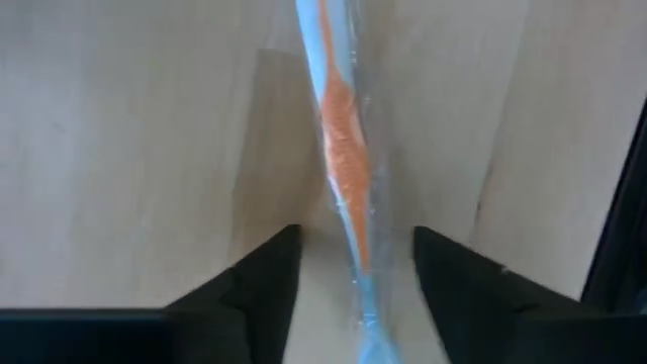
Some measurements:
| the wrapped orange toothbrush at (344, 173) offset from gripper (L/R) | 0.5 centimetres to the left. |
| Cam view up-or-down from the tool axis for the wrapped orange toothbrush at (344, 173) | Up. |
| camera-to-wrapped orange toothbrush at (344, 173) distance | 9.2 centimetres. |
